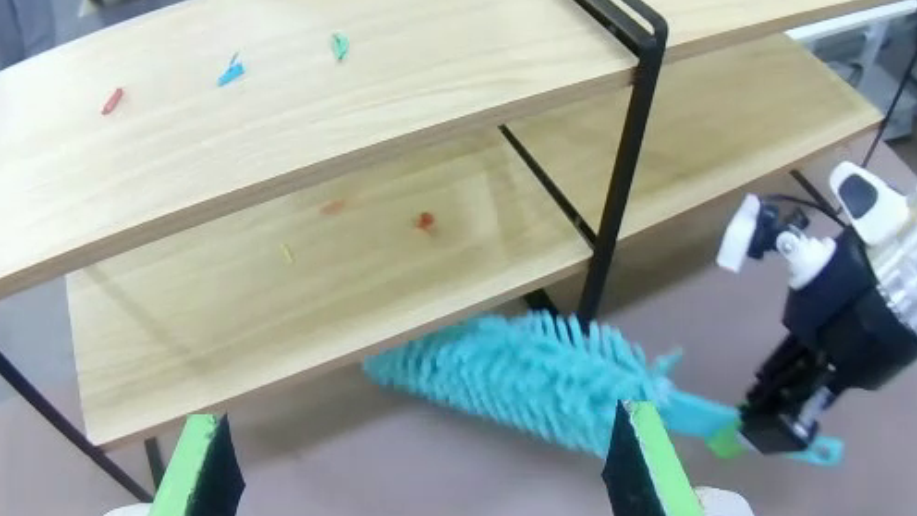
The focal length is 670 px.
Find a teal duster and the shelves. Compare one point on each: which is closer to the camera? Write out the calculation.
Teal duster: at (529, 374), depth ≈ 48.4 cm
Shelves: at (372, 71), depth ≈ 36.5 cm
Compare the depths: 36.5 < 48.4
Closer to the camera: shelves
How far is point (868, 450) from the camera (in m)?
0.533
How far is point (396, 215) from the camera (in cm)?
53.7
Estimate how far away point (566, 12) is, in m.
0.398
